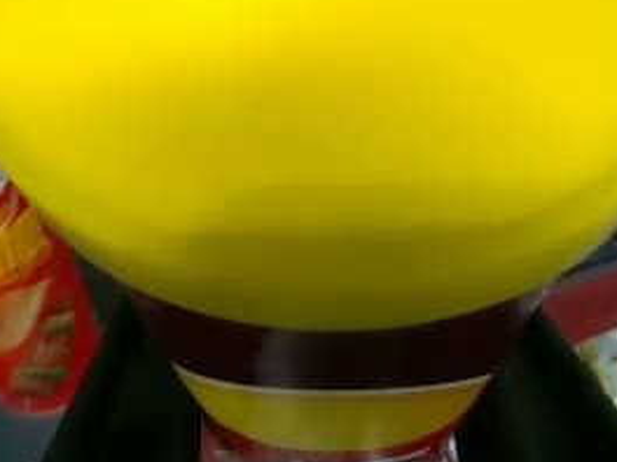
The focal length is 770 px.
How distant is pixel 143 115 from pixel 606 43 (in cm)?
3.4

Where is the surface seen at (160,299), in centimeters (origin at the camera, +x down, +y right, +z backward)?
(0.5, -1.1, -5.9)

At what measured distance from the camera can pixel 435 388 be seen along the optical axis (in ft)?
0.23

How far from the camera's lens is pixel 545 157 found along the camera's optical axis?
0.176 feet

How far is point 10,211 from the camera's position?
0.950 feet

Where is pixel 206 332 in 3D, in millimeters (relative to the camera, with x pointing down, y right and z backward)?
(8, -8, -61)

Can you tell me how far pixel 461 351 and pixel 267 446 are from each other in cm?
2.9

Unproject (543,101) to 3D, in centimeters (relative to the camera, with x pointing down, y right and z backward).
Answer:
(-0.9, 1.6, -5.6)

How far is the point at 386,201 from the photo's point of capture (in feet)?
0.17

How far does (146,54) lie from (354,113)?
0.02m

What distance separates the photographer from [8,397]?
1.211 feet

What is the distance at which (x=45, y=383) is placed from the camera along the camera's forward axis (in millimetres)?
362

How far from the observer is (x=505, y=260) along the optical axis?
0.05 m

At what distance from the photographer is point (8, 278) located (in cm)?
30.9

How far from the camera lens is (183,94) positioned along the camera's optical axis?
55mm

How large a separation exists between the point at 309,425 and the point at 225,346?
0.02 meters

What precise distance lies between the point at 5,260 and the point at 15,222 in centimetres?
1.9

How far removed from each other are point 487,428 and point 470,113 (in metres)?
0.04
